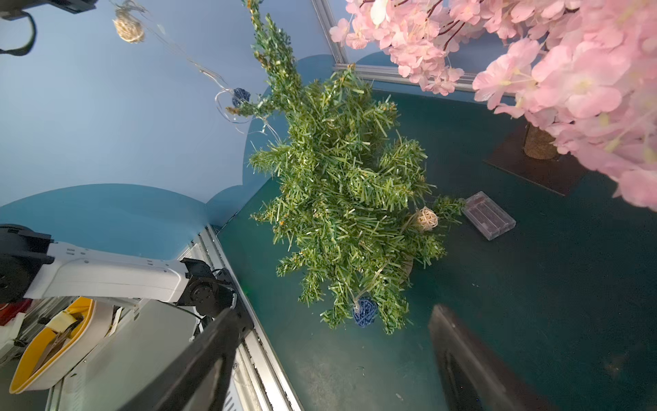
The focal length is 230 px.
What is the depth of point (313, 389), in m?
0.396
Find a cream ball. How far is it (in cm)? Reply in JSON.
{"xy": [426, 218], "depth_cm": 29.9}
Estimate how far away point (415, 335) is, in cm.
38.0
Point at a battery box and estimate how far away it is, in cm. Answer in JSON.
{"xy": [488, 215], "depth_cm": 42.5}
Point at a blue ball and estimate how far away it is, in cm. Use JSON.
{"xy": [364, 311], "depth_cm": 29.0}
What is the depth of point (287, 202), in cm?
26.1
